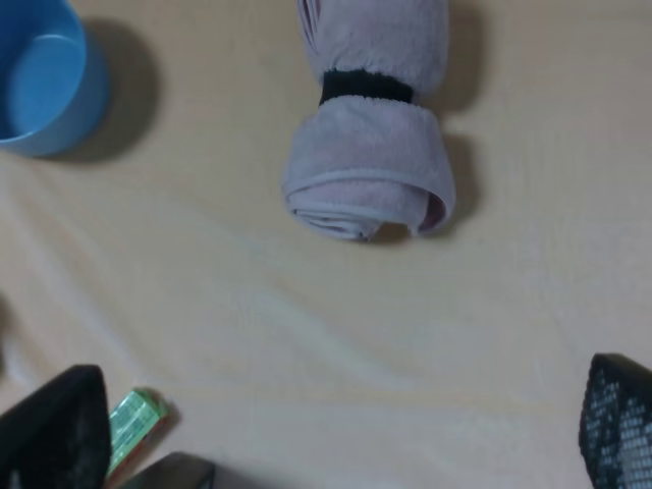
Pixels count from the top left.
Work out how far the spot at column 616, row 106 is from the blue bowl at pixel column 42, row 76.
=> 41.4 cm
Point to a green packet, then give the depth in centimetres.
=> column 134, row 421, 41.5 cm
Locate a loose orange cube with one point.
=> not in the image
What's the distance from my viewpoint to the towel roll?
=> 37.2 cm
